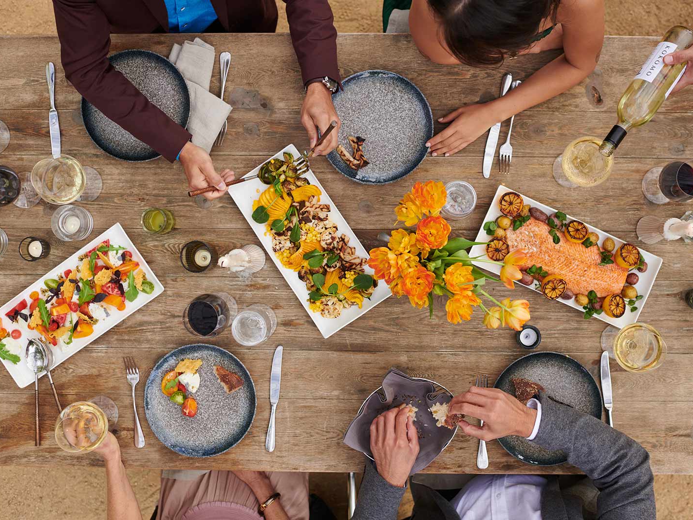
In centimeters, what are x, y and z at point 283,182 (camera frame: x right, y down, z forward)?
(-17, -21, 128)

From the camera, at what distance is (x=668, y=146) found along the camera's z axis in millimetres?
1295

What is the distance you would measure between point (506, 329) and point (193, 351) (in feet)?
2.88

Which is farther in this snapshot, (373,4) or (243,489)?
(373,4)

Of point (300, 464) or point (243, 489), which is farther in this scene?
point (243, 489)

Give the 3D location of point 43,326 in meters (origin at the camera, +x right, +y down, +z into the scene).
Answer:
(-0.82, 0.18, 1.32)

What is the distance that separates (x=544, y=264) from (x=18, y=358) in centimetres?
146

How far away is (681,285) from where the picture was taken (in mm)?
1296

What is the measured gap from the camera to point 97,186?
4.46 feet

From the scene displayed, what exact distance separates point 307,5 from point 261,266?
2.30 ft

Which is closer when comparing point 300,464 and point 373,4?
point 300,464

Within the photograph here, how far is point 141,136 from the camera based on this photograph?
1.26m

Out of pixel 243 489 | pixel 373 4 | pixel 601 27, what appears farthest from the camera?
pixel 373 4

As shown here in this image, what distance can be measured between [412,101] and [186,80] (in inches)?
24.8

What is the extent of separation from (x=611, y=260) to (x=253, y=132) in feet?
3.43

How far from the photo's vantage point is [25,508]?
2421mm

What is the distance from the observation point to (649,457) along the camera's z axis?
4.14 feet

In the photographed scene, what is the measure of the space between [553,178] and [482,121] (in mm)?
257

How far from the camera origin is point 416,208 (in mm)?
935

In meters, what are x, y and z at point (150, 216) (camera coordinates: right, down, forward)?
(-0.54, -0.12, 1.32)

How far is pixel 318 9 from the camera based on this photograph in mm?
1252

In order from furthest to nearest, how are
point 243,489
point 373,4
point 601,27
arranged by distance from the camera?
1. point 373,4
2. point 243,489
3. point 601,27

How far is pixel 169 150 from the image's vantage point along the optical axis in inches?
49.7
